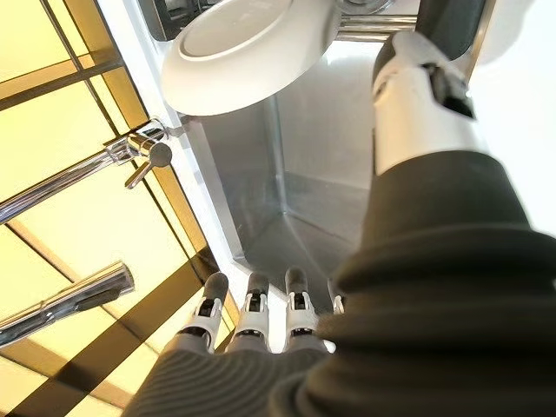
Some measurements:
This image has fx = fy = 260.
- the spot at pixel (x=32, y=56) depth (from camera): 37 centimetres
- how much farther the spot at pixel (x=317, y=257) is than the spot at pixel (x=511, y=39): 55 centimetres
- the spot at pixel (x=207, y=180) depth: 53 centimetres
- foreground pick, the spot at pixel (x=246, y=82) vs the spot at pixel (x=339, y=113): the spot at pixel (x=246, y=82)
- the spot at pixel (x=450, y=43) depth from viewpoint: 15 centimetres
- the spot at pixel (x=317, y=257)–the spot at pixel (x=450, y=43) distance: 57 centimetres
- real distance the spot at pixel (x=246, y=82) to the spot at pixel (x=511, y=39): 16 centimetres
